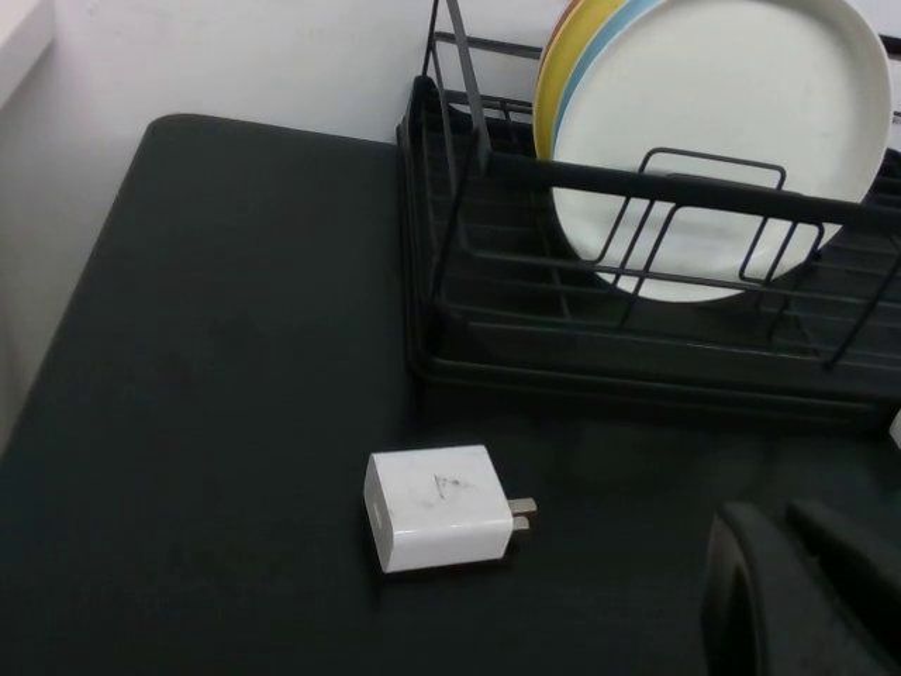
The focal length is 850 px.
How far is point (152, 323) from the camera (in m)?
0.455
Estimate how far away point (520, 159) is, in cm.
38.9
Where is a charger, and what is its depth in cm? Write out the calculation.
Pixel: (437, 509)
Endpoints: (443, 448), (456, 565)
Apparent span = sqrt((456 - 443)^2 + (565 - 448)^2) = 118 px
Actual span ≈ 5.1 cm
Depth = focal length * actual span / apparent span = 850 * 5.1 / 118 = 36.7 cm
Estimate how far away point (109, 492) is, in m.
0.365
